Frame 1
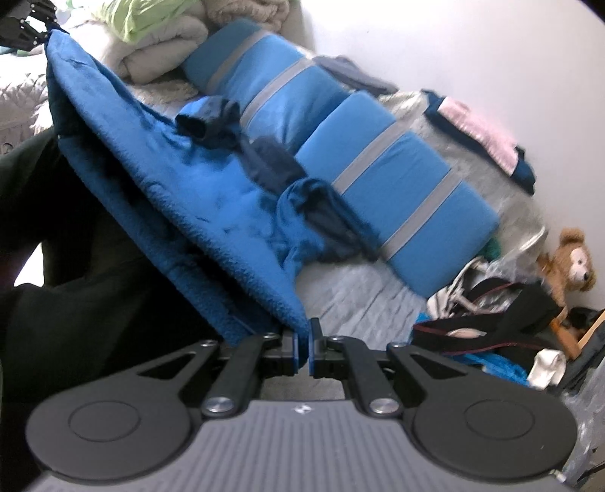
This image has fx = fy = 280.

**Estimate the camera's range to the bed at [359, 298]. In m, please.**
0.587 m

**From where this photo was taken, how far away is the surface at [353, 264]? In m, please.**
0.653 m

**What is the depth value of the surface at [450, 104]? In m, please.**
0.667 m

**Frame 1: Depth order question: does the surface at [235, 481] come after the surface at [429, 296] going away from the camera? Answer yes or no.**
no

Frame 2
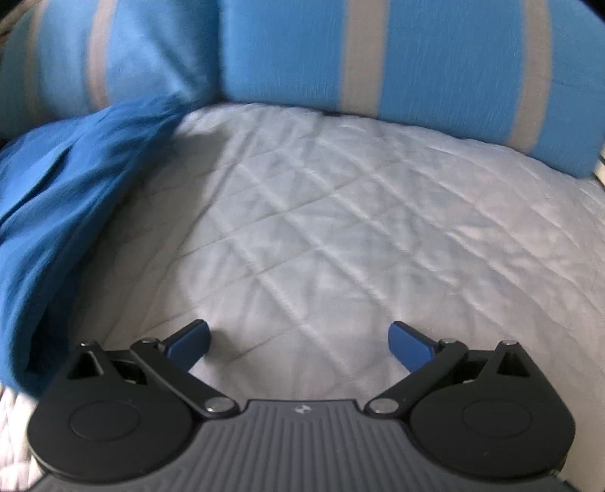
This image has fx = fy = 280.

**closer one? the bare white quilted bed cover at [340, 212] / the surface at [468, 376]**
the surface at [468, 376]

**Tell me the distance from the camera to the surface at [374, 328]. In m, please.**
0.146 m

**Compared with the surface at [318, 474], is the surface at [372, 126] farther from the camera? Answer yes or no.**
yes

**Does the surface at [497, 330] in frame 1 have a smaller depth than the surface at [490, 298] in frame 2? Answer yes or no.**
no

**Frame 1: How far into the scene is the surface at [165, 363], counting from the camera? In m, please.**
0.073 m

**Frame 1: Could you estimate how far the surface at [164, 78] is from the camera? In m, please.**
0.787 m

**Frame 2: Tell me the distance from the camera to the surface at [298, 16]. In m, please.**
0.227 m

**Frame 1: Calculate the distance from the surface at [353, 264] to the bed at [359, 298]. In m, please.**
0.097 m

